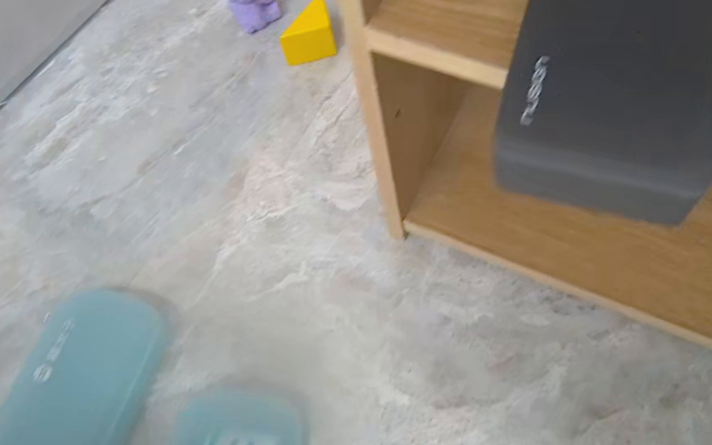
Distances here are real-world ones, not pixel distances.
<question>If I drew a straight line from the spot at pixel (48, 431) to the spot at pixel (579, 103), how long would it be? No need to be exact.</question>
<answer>348 mm</answer>
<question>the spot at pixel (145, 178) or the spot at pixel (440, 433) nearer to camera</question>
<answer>The spot at pixel (440, 433)</answer>
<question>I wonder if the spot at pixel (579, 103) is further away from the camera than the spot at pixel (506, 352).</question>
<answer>No</answer>
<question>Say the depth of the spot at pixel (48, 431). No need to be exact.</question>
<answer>369 mm</answer>
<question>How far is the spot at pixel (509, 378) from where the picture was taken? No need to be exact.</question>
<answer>340 mm</answer>
